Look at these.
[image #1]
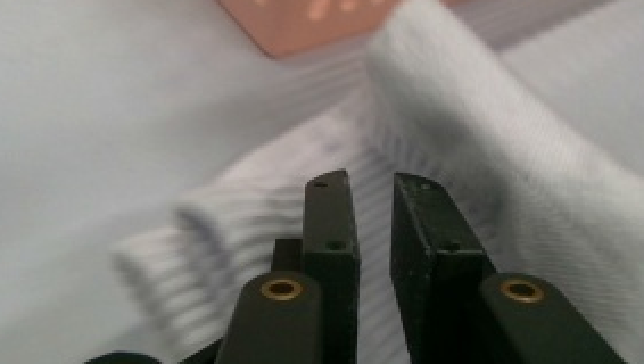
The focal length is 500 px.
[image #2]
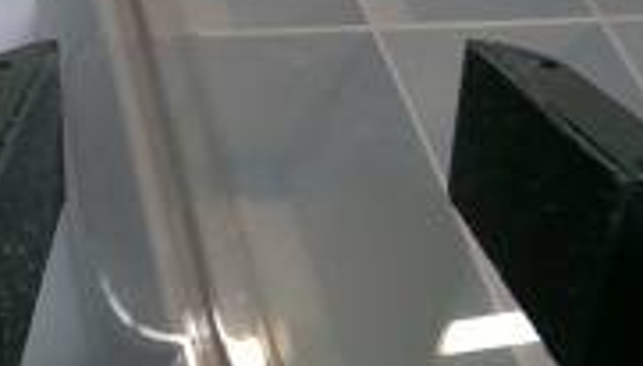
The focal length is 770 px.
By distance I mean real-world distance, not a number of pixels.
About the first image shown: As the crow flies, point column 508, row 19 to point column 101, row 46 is 7.3 inches.
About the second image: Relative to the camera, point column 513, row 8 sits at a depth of 7.1 inches.
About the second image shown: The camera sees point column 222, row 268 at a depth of 3.1 inches.
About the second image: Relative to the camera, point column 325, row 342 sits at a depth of 4.0 inches.
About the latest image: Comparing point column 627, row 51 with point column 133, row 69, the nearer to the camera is point column 133, row 69.
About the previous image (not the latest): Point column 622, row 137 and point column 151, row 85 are 7.7 inches apart.
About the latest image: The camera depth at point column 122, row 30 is 3.5 inches.
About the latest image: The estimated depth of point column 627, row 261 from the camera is 3.1 inches.
